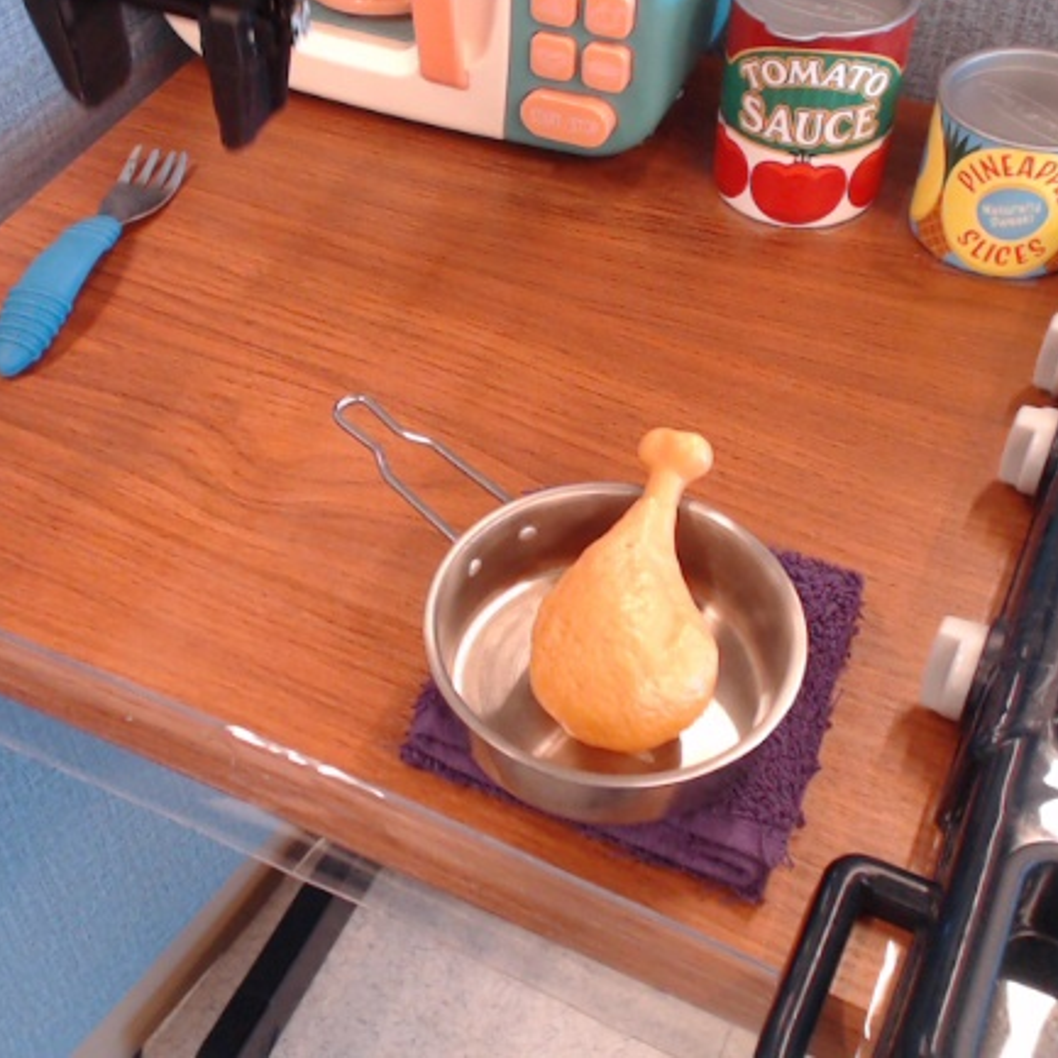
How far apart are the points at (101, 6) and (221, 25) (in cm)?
6.6
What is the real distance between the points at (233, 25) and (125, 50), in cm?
7.9
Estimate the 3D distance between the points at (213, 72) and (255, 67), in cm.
1.3
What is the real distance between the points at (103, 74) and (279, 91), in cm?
6.0
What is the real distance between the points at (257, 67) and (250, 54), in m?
0.006
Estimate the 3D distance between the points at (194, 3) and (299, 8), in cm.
3.2
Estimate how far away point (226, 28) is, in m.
0.42
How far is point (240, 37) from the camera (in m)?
0.42
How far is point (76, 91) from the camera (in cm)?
46.8
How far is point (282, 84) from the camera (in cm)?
45.7
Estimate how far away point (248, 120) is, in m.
0.44
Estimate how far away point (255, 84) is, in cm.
43.3
